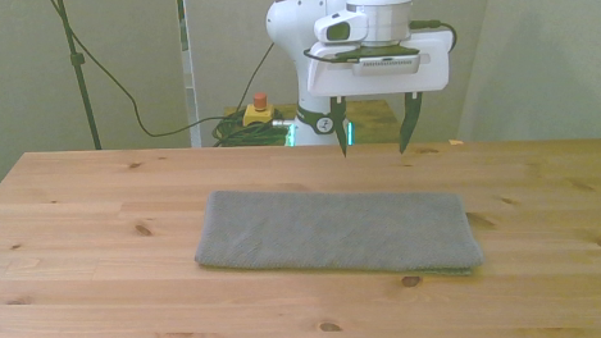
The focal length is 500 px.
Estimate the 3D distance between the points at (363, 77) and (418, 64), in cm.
7.6
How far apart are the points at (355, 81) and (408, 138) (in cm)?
12.5
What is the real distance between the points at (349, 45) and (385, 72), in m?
0.067
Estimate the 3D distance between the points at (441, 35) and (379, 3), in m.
0.113
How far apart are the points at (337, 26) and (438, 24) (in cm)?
14.2
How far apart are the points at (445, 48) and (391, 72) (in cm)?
7.6
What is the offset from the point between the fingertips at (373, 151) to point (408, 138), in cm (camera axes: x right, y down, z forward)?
4.6, -1.8, -2.4
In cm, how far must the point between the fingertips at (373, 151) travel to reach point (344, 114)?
8.2
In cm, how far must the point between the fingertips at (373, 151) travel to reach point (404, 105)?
8.5
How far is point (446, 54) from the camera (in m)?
0.681
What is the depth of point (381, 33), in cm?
64.9
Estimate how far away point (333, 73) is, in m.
0.701
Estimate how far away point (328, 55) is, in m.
0.688
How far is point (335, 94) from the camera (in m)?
0.715
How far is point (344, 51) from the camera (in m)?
0.678
